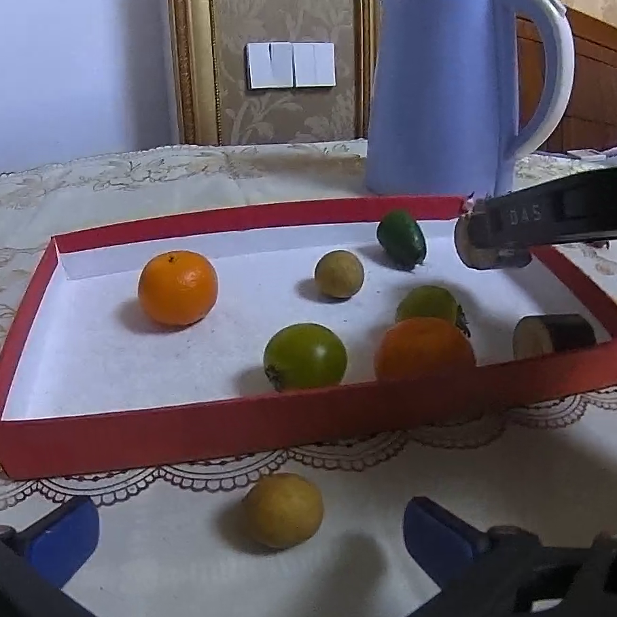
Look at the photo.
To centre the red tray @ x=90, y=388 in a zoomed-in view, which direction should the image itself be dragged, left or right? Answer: right
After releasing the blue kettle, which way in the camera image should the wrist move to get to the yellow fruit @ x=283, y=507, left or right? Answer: left
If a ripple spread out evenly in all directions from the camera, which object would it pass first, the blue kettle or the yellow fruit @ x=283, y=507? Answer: the yellow fruit
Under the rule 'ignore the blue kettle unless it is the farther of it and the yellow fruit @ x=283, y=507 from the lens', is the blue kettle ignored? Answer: no
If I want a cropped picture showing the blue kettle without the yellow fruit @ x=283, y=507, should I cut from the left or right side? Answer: left
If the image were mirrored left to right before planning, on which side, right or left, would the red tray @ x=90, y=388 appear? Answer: right
